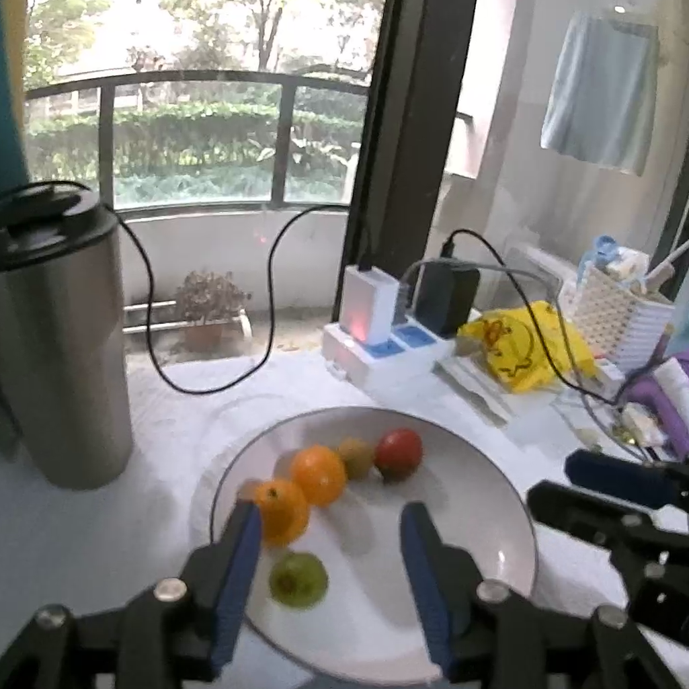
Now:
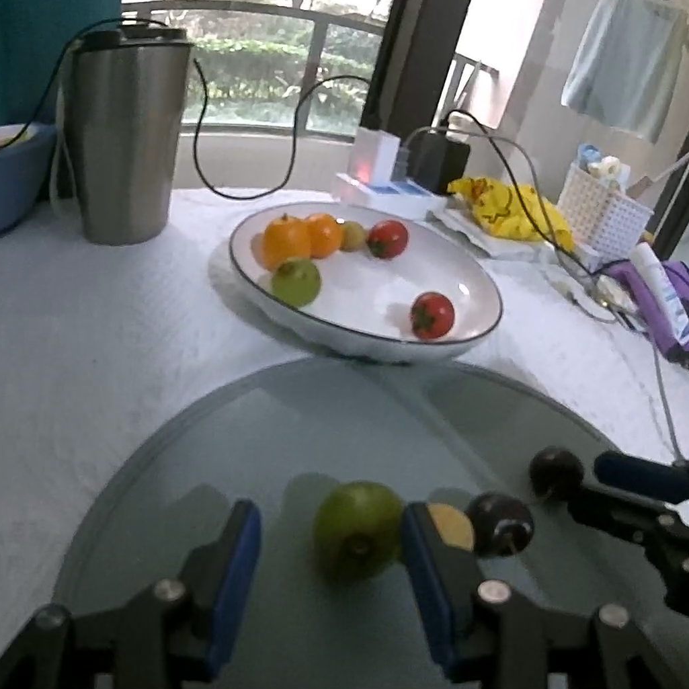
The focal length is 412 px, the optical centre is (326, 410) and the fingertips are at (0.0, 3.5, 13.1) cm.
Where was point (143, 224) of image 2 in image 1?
[104, 467]
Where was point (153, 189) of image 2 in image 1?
[104, 429]
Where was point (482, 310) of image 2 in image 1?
[519, 563]
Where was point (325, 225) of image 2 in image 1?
[322, 472]
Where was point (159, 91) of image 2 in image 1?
[83, 313]
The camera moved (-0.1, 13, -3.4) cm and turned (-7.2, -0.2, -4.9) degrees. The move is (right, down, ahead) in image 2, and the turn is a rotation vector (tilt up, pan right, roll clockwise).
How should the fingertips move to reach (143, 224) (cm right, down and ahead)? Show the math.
Match in image 1: (104, 467)
Lens distortion: too large to triangulate
Depth ≈ 25.8 cm
Right of the camera ≈ -13.4 cm
Down from the camera ≈ -13.6 cm
Offset = (right, down, depth) - fingertips = (-13.4, -13.6, 25.8) - (0.0, 3.5, 13.1) = (-13.4, -17.1, 12.7) cm
Between the fingers? no
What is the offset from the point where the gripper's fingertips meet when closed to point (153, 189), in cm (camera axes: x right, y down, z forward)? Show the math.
Match in image 1: (104, 429)
Lens distortion: too large to triangulate
Depth ≈ 24.4 cm
Right of the camera ≈ -12.3 cm
Down from the camera ≈ -15.7 cm
Offset = (right, down, depth) - fingertips = (-12.3, -15.7, 24.4) - (0.0, 3.5, 13.1) = (-12.3, -19.2, 11.3) cm
Between the fingers? no
